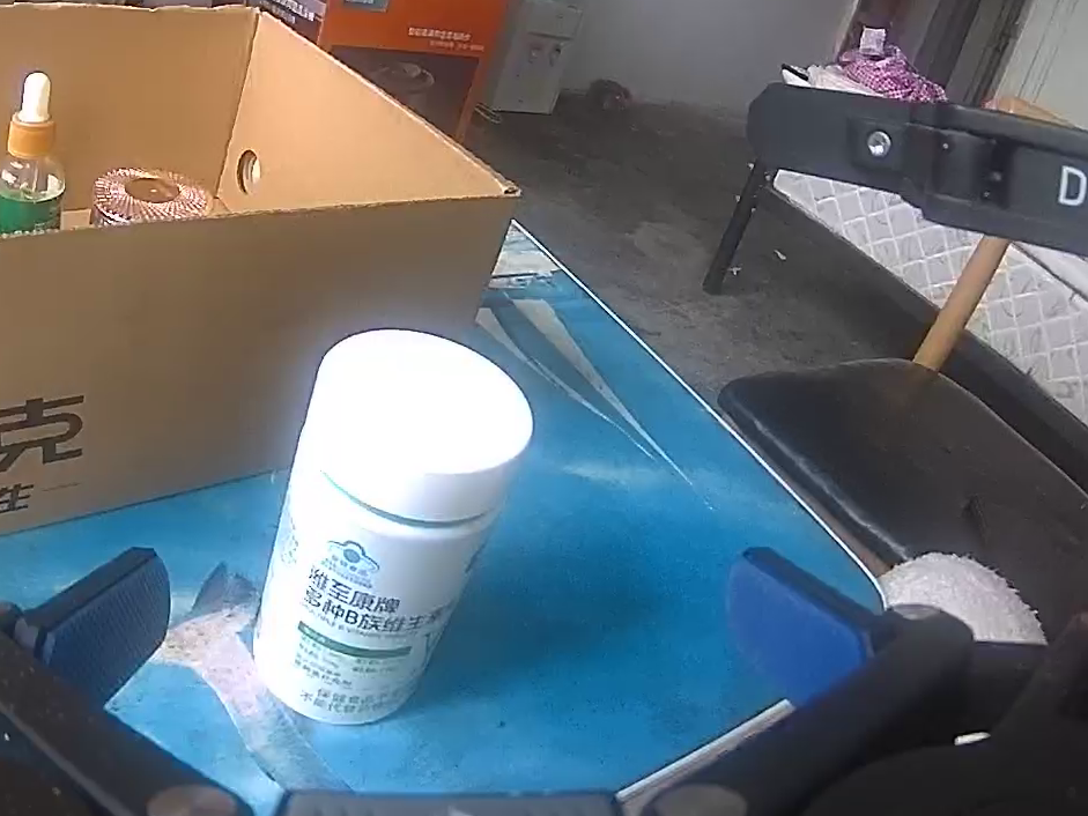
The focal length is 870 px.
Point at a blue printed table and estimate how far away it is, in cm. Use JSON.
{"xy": [592, 608], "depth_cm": 31.3}
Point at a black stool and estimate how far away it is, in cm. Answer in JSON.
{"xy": [927, 458], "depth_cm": 59.6}
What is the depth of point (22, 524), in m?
0.252
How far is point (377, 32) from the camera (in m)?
1.503
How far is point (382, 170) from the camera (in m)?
0.369
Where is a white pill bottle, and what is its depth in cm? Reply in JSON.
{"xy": [390, 527], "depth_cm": 19.0}
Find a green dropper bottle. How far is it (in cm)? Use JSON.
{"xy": [28, 169], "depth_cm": 32.9}
